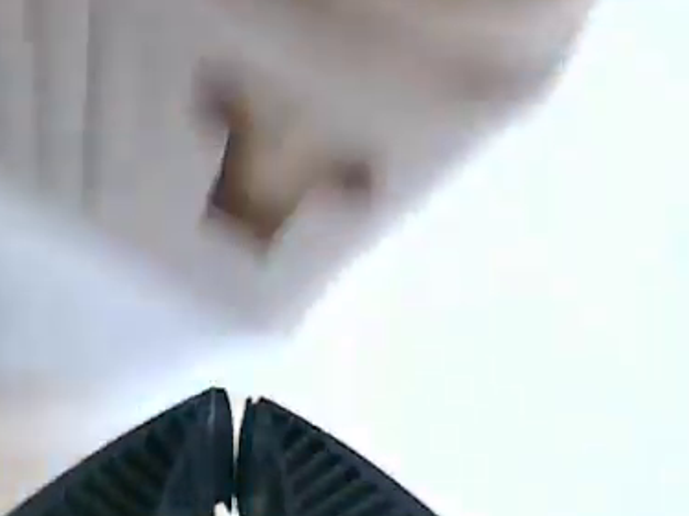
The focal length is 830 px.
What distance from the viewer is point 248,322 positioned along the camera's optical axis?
286 millimetres

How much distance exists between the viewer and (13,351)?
0.26 metres

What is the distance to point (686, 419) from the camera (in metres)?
0.33

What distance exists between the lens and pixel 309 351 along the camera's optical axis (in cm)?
29.1

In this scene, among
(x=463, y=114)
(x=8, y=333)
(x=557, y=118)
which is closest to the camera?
(x=463, y=114)

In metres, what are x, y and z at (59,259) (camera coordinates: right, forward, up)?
(-0.096, 0.273, -0.001)

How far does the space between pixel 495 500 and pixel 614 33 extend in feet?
0.73

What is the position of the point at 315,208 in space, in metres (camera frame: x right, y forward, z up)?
(-0.007, 0.207, 0.012)

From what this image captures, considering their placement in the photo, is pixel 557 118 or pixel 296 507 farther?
pixel 557 118

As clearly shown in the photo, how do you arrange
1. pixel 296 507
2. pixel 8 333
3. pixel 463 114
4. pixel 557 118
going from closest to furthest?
pixel 296 507
pixel 463 114
pixel 8 333
pixel 557 118

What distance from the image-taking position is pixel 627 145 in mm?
369

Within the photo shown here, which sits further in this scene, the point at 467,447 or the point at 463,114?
the point at 467,447

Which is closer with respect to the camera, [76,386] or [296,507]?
[296,507]

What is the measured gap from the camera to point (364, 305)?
0.30 metres

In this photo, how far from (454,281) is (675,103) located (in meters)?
0.15

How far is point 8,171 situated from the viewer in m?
0.26

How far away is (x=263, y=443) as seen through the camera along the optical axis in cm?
11.8

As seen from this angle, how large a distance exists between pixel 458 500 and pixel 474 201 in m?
0.12

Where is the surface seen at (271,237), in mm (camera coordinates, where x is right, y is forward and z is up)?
(-20, 229, 6)

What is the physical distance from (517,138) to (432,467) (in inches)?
5.64

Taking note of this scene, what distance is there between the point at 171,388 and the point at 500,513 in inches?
4.82

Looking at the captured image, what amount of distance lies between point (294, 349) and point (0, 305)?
0.327 feet

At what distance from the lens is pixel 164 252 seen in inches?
10.42
